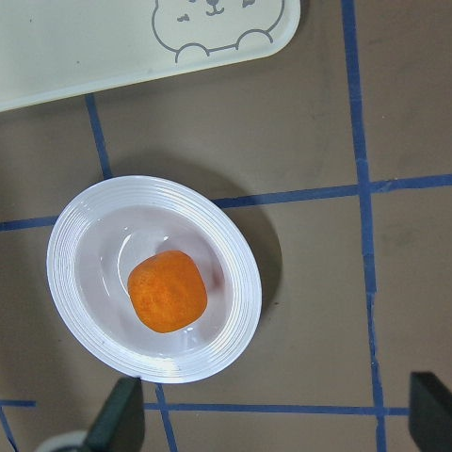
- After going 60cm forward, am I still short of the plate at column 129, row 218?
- No
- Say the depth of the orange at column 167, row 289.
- 38.8cm
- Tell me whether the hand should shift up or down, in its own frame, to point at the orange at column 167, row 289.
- Down
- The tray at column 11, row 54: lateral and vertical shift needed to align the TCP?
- Left 23.1cm and up 19.2cm
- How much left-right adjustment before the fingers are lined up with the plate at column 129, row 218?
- Left 12.1cm
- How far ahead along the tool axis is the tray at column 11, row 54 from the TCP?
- 27.8cm
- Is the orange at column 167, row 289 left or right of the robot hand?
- Left
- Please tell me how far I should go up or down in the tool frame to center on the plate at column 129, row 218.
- Up 3.5cm
